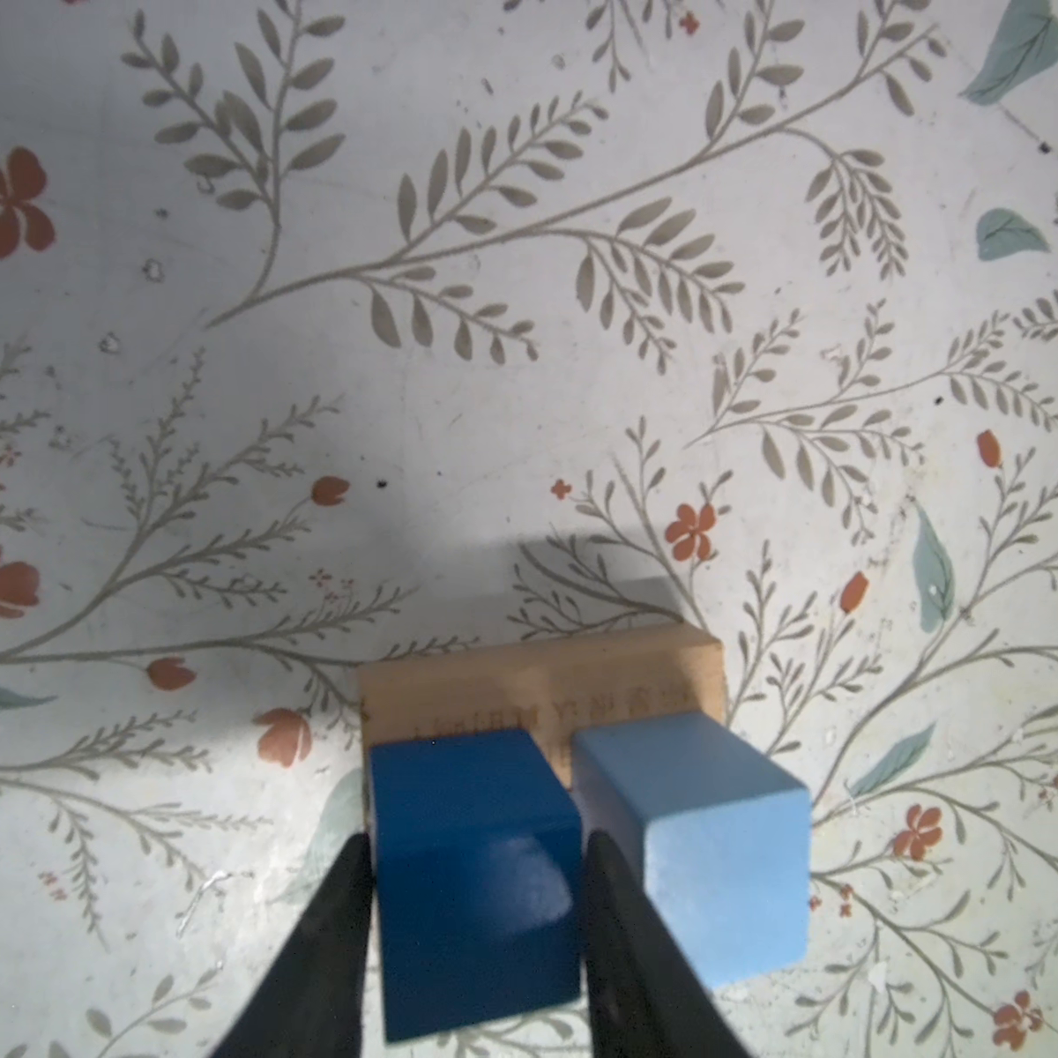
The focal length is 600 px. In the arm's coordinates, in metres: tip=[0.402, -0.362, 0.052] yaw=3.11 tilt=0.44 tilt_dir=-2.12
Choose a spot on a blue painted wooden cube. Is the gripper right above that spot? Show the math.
Blue painted wooden cube: pixel (478, 821)
Going straight down, the gripper lands at: (471, 873)
Offset right in the picture: about 0.000 m
Offset up in the picture: about 0.012 m
Picture right, in the arm's axes = (cos(yaw), sin(yaw)) = (cos(3.11), sin(3.11)) = (-1.000, 0.032)
Picture up, in the arm's axes = (-sin(yaw), cos(yaw)) = (-0.032, -1.000)
Move = offset right * picture right + offset up * picture up = 0.000 * (-1.000, 0.032) + 0.012 * (-0.032, -1.000) = (0.000, -0.012) m
Target = tip + move = (0.402, -0.362) + (0.000, -0.012) = (0.402, -0.374) m
Distance to move = sqrt(0.000^2 + (-0.012)^2) = 0.012 m
Lined up (within 0.02 m)? 0.012 < 0.02, so yes
